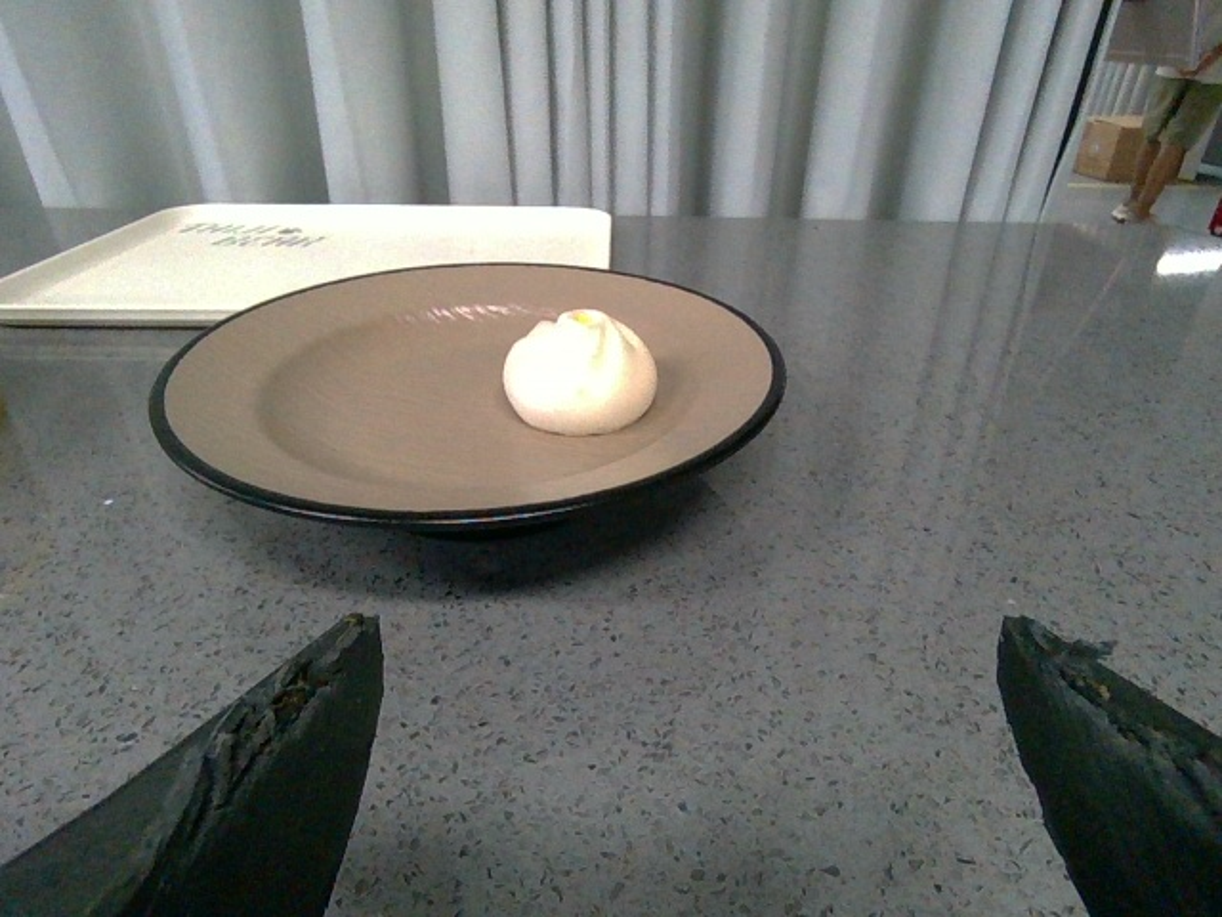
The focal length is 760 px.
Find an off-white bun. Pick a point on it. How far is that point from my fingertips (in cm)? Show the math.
Where the fingertips would meet: pixel (670, 638), depth ≈ 10.0 cm
Off-white bun: pixel (579, 377), depth ≈ 26.8 cm
Ahead = object depth - fingertip depth = 26.8 - 10.0 = 16.8 cm
Right of the fingertips ≈ -1.9 cm
Down from the fingertips ≈ -5.4 cm
Distance = √(ahead² + right² + down²) = √(16.8² + (-1.9)² + (-5.4)²) = 17.7 cm
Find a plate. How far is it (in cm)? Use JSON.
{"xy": [346, 400], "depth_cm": 29.9}
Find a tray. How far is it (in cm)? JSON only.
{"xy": [188, 266], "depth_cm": 54.1}
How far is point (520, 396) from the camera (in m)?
0.278
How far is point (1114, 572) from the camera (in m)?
0.250
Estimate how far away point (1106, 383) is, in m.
0.386
